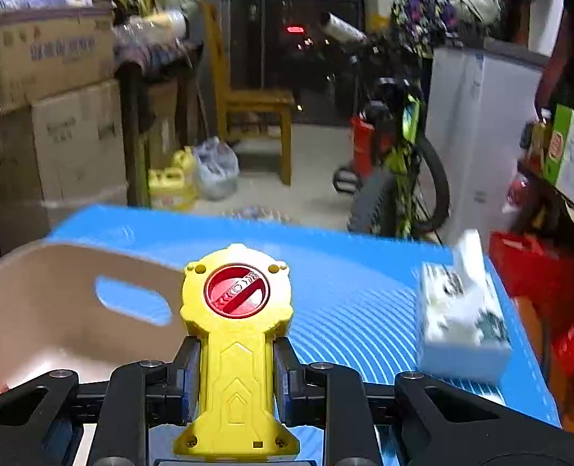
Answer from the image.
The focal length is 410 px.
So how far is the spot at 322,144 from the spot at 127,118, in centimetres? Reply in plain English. Measured in 3D, the distance from the spot at 322,144 to the spot at 127,118 is 176.2 cm.
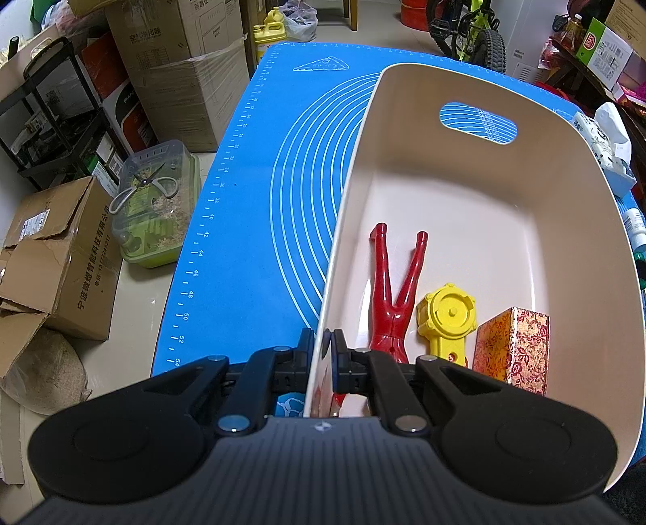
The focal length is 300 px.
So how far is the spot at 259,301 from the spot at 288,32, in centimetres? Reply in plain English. Measured in 3D, the distance from the spot at 259,301 to the spot at 288,32 is 164.4 cm.
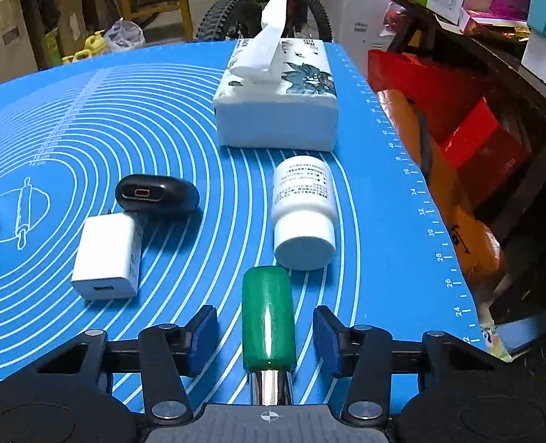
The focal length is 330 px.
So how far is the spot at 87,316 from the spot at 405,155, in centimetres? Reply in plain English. Measured in 3D, the distance from the spot at 87,316 to the spot at 405,155 is 26.7 cm.
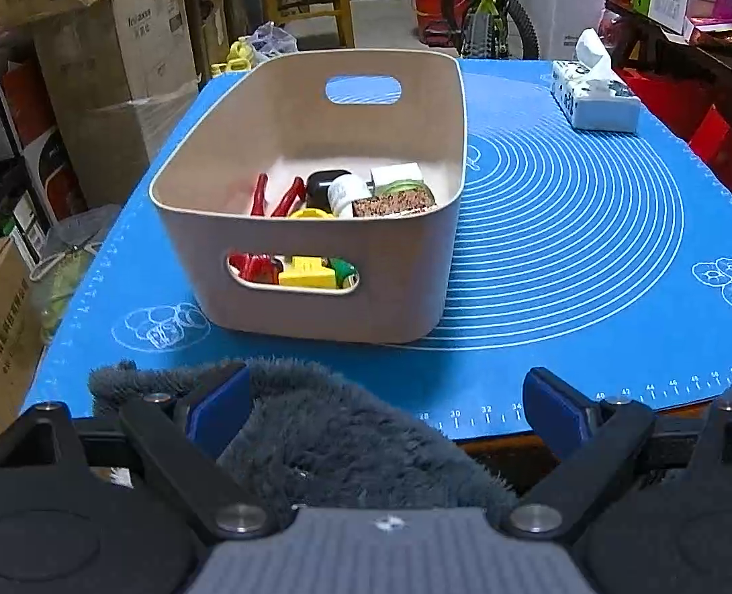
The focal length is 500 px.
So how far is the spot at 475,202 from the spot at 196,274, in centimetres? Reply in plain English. Measured in 3D, the distance from the spot at 475,202 to the spot at 196,274 is 27.9 cm.
